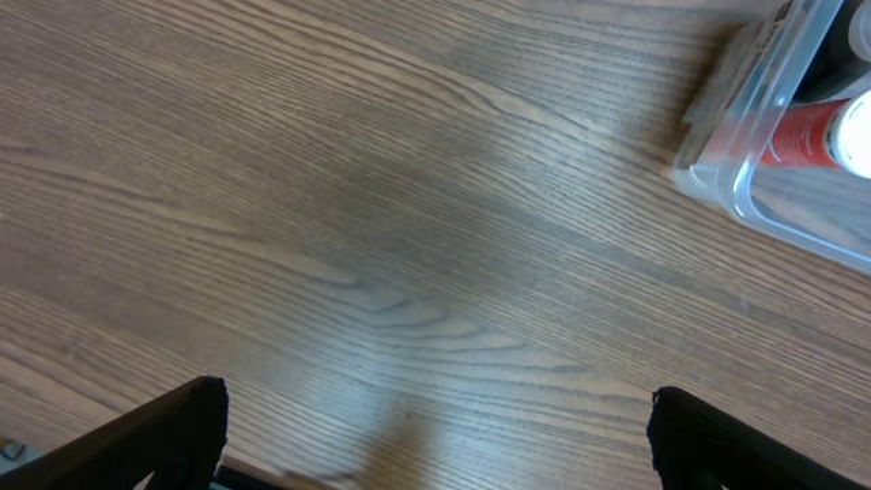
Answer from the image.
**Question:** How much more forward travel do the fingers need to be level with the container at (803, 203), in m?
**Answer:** Approx. 0.207 m.

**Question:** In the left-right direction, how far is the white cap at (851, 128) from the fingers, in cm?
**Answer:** 15.2 cm to the right.

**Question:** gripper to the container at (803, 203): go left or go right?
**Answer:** Right.

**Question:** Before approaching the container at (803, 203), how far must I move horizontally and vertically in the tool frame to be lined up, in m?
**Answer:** 0.247 m to the right and 0.031 m down.

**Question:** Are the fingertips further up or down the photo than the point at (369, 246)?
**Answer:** Down.

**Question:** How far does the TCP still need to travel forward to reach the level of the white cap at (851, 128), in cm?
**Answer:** Approx. 9.2 cm.

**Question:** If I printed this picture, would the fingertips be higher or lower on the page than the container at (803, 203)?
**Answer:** Lower.

